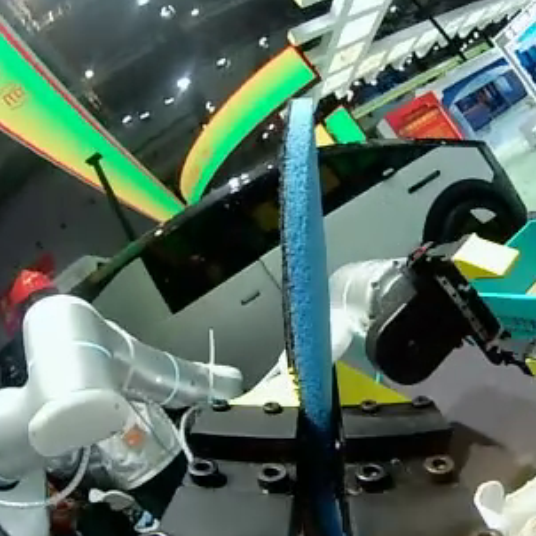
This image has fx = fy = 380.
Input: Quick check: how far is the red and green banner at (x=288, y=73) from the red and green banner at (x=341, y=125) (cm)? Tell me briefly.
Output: About 146.7 cm apart.
